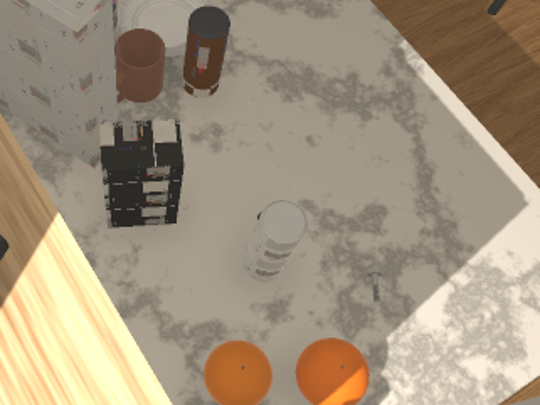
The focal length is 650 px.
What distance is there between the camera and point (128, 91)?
2.932 ft

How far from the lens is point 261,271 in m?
0.799

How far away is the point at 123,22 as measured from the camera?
94.6 cm

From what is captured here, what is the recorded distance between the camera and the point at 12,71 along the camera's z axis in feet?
2.497

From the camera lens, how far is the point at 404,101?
0.996 meters

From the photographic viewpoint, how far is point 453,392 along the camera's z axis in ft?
2.681

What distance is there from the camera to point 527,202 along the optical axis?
3.139 feet
